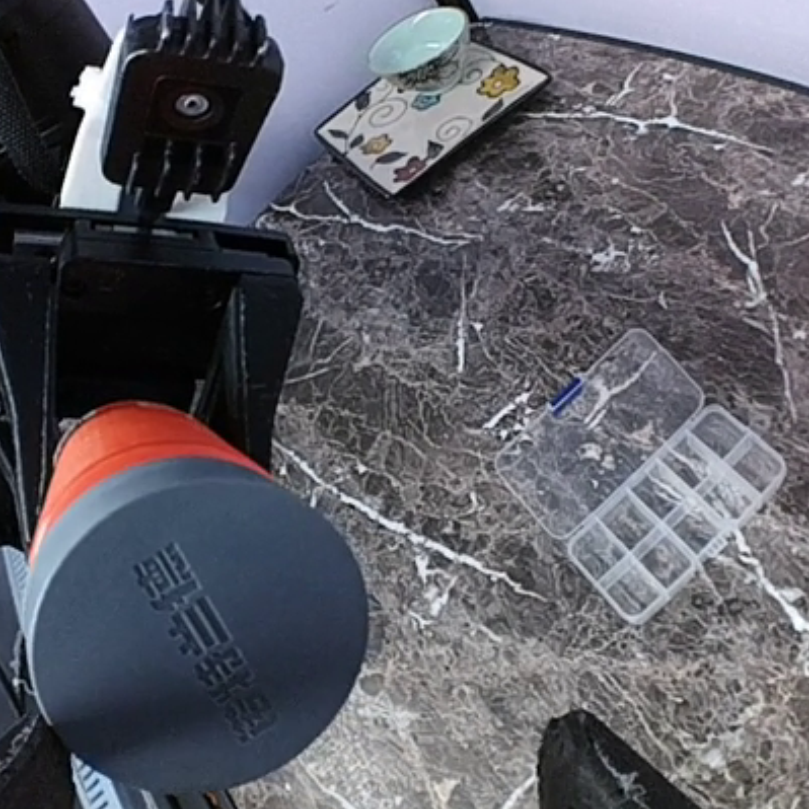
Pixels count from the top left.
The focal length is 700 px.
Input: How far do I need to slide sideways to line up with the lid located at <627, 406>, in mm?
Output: Right by 206 mm.
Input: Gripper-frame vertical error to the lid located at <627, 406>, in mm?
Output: Down by 92 mm.
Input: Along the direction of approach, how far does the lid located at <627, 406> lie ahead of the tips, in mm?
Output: 310 mm.
